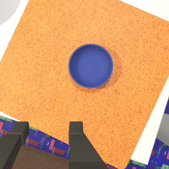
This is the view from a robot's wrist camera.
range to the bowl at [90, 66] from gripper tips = 29cm
